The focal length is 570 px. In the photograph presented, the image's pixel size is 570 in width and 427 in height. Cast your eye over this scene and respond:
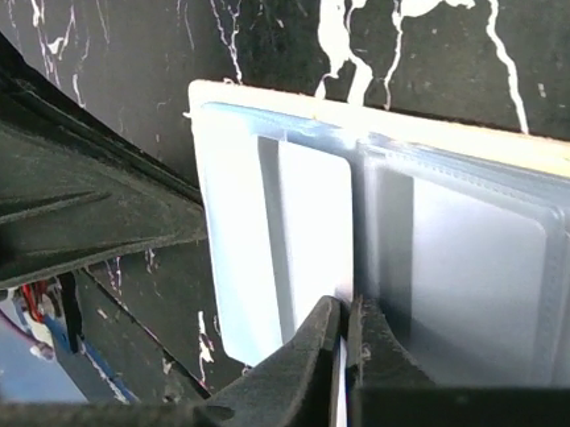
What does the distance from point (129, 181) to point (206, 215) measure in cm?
2.7

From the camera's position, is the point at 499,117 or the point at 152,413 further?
the point at 499,117

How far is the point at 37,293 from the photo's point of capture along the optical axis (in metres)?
0.45

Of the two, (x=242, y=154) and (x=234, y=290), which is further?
(x=234, y=290)

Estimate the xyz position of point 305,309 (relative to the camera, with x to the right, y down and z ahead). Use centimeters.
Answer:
(0.7, 2.9, 17.4)

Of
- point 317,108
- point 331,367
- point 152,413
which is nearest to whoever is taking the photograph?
point 152,413

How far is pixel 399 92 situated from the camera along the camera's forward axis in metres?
0.14

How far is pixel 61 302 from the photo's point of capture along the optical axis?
0.40m

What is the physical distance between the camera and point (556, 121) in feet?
0.35

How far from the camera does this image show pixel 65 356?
454 mm

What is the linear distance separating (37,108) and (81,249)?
0.162ft

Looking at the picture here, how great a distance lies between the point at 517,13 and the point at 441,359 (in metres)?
0.08

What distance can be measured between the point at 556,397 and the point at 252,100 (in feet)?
0.51

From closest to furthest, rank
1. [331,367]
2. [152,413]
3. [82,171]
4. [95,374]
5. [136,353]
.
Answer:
[152,413] → [331,367] → [82,171] → [136,353] → [95,374]

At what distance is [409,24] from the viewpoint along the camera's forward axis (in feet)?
0.42

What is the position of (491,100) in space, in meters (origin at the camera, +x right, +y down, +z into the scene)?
(0.044, -0.024, 0.117)

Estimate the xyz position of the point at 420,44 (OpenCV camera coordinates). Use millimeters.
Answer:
(31, -38, 128)

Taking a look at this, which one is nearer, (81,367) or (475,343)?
(475,343)

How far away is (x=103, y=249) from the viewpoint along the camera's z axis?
21.3cm

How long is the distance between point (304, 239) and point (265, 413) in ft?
0.31

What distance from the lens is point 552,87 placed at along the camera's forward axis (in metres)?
0.11

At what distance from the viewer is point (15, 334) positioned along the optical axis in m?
0.58
